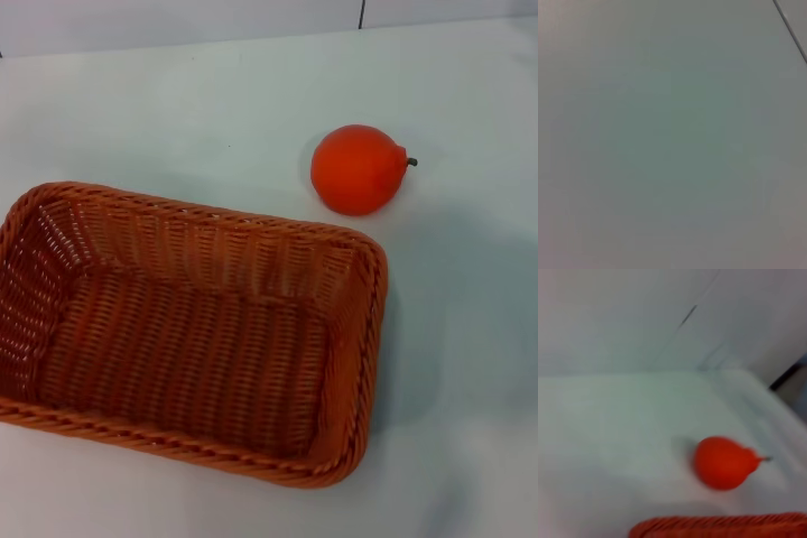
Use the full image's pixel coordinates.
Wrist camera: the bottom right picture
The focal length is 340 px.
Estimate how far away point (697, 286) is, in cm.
53.0
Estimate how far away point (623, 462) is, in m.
0.456
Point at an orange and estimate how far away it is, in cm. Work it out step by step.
Location: (724, 463)
Endpoints: (717, 490), (738, 443)
Size in pixels = √((738 − 717)² + (490 − 443)²) = 51 px
Physical size ≈ 7.6 cm
Depth = focal length × physical size / size in pixels = 340 × 7.6 / 51 = 50.7 cm
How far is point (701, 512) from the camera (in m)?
0.467
